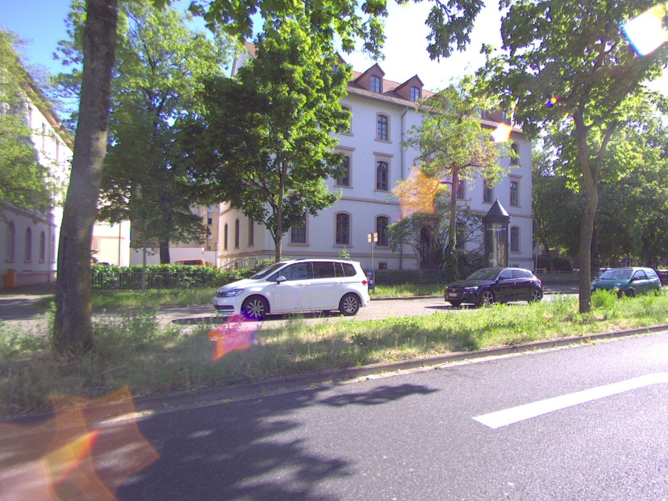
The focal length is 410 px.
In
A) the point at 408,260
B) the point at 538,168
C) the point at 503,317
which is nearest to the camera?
the point at 503,317

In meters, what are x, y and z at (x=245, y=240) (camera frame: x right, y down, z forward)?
(-6.73, -0.78, 31.71)

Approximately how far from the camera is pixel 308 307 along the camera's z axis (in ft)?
37.5

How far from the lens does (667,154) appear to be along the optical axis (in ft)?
136

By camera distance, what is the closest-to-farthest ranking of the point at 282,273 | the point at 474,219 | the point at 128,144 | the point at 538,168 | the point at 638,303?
the point at 282,273
the point at 638,303
the point at 128,144
the point at 474,219
the point at 538,168

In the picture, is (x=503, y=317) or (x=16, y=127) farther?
(x=16, y=127)

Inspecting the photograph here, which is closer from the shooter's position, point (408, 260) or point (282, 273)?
point (282, 273)

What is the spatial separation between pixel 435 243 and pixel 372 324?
2104cm

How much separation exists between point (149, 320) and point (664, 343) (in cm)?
870

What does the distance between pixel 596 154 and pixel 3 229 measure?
96.2 feet

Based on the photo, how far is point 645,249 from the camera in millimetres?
40164

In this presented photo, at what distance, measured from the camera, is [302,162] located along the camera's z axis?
2239 cm

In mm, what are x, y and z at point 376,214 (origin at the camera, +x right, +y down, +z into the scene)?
(3702, -2982, 36002)

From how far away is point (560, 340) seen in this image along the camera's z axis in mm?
7265

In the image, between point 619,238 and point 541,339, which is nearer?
point 541,339

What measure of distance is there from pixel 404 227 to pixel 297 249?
8.97 metres

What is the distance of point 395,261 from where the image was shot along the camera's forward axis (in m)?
32.3

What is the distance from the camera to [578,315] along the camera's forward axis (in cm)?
892

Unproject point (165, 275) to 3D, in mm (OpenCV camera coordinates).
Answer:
(-8809, 1253, 21894)

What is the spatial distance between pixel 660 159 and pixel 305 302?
130ft

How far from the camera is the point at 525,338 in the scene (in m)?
7.01

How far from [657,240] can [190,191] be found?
43784 millimetres

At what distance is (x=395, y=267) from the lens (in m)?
32.1
